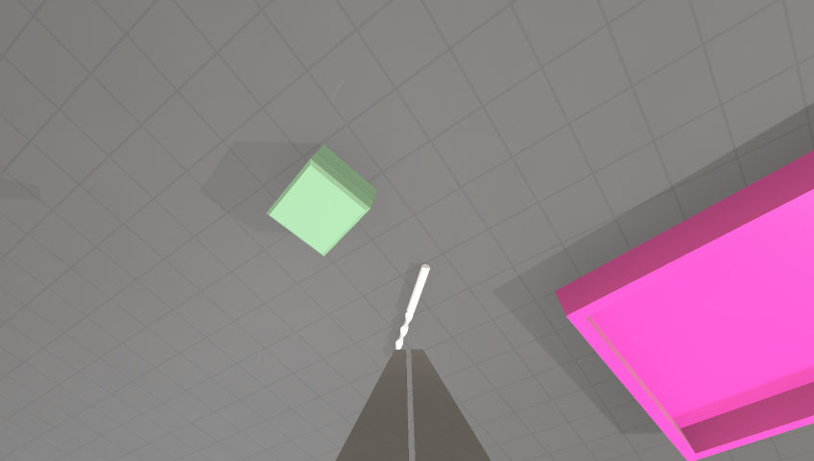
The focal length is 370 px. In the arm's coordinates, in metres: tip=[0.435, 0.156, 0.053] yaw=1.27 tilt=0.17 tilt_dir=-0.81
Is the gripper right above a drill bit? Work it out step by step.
Drill bit: pixel (413, 303)
Where the gripper would land: (421, 199)
Gap right in the picture ≈ -0.004 m
Gap up in the picture ≈ -0.055 m
Picture right, in the arm's axes = (cos(yaw), sin(yaw)) = (cos(1.27), sin(1.27)) = (0.296, 0.955)
Picture up, in the arm's axes = (-sin(yaw), cos(yaw)) = (-0.955, 0.296)
Move = gap right × picture right + gap up × picture up = -0.004 × (0.296, 0.955) + (-0.055) × (-0.955, 0.296) = (0.051, -0.020) m
Target = tip + move = (0.435, 0.156) + (0.051, -0.020) = (0.486, 0.136) m
Distance to move = √(0.051² + (-0.020)²) = 0.055 m
Lined up (within 0.02 m)? 0.055 ≥ 0.02, so no
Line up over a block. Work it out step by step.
Block: pixel (323, 201)
Where the gripper would land: (421, 199)
Gap right in the picture ≈ -0.036 m
Gap up in the picture ≈ 0.009 m
Picture right, in the arm's axes = (cos(yaw), sin(yaw)) = (cos(1.27), sin(1.27)) = (0.296, 0.955)
Picture up, in the arm's axes = (-sin(yaw), cos(yaw)) = (-0.955, 0.296)
Move = gap right × picture right + gap up × picture up = -0.036 × (0.296, 0.955) + 0.009 × (-0.955, 0.296) = (-0.019, -0.032) m
Target = tip + move = (0.435, 0.156) + (-0.019, -0.032) = (0.416, 0.124) m
Distance to move = √((-0.019)² + (-0.032)²) = 0.037 m
Lined up already (within 0.02 m)? 0.037 ≥ 0.02, so no
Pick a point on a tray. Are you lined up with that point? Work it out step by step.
Tray: pixel (714, 317)
Where the gripper would land: (421, 199)
Gap right in the picture ≈ 0.140 m
Gap up in the picture ≈ -0.060 m
Picture right, in the arm's axes = (cos(yaw), sin(yaw)) = (cos(1.27), sin(1.27)) = (0.296, 0.955)
Picture up, in the arm's axes = (-sin(yaw), cos(yaw)) = (-0.955, 0.296)
Move = gap right × picture right + gap up × picture up = 0.140 × (0.296, 0.955) + (-0.060) × (-0.955, 0.296) = (0.099, 0.116) m
Target = tip + move = (0.435, 0.156) + (0.099, 0.116) = (0.534, 0.272) m
Distance to move = √(0.099² + 0.116²) = 0.153 m
Lined up (within 0.02 m)? 0.153 ≥ 0.02, so no
